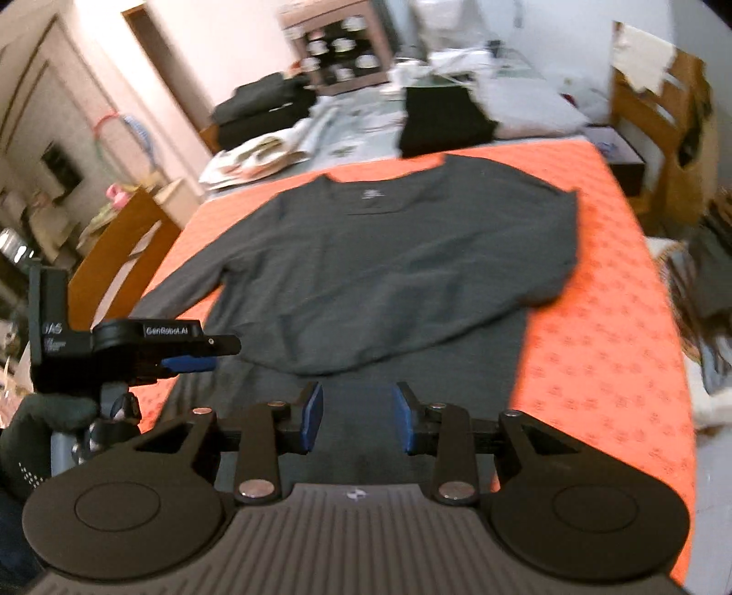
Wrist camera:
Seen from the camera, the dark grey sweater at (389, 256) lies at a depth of 38.7 cm.
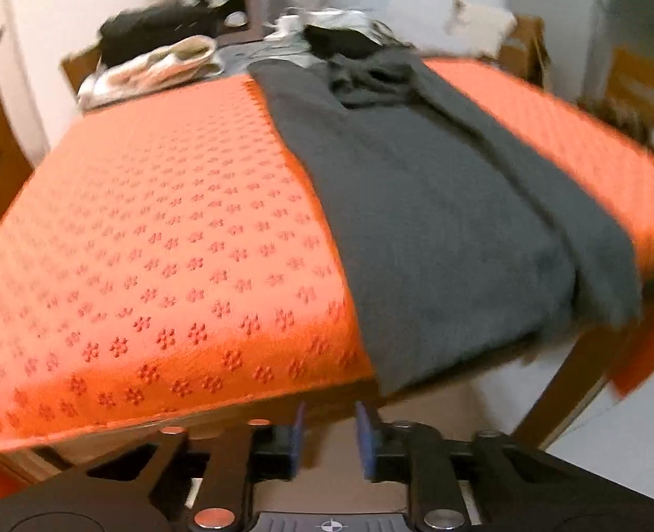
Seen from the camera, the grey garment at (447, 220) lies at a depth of 24.0 cm.
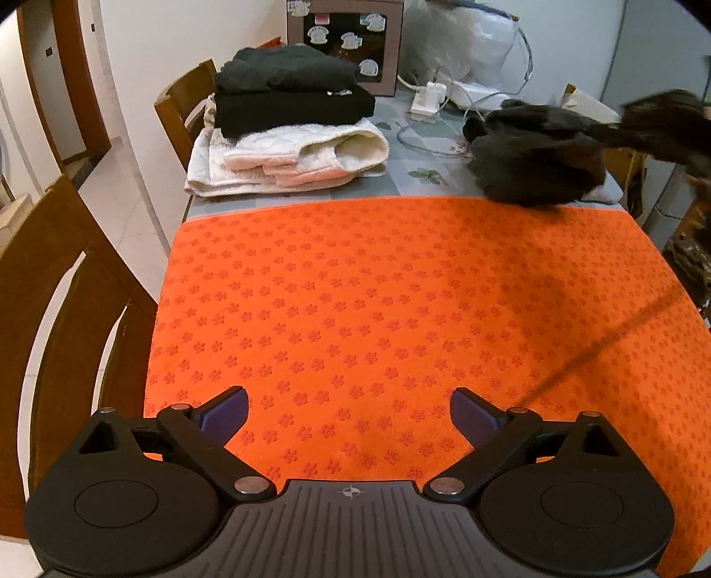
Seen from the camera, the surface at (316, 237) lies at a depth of 38.0 cm.
